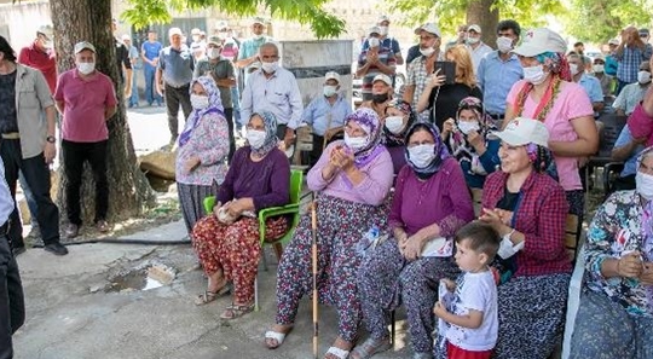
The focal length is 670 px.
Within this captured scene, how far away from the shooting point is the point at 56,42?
255 inches

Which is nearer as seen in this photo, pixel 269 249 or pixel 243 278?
pixel 243 278

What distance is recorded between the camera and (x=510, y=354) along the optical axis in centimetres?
337

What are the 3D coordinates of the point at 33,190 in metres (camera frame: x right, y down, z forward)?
(-2.55, 0.09, 5.75)

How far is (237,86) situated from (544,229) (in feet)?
31.8

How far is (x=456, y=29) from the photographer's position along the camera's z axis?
14.2 m

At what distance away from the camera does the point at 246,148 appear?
196 inches

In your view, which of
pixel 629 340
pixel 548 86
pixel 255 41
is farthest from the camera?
pixel 255 41

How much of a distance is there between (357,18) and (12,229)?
784 inches

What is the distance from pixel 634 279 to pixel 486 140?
168cm

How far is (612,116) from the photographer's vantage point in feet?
22.7

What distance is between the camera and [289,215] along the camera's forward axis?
490 centimetres

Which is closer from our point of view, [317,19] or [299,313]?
[299,313]

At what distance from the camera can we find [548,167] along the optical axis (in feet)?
12.1

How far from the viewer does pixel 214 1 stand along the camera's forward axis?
5572 millimetres

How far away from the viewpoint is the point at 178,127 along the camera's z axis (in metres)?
11.3

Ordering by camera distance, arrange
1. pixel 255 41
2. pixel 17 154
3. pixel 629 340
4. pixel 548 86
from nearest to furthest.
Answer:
pixel 629 340 < pixel 548 86 < pixel 17 154 < pixel 255 41

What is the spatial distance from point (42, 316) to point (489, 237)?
3.21 m

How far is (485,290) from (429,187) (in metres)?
0.90

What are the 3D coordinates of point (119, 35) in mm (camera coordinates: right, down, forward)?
(-5443, -3776, 17378)

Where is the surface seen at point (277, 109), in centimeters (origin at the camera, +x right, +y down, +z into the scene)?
(-53, -75, 713)

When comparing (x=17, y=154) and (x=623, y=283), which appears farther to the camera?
(x=17, y=154)

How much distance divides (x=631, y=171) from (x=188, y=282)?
345 cm
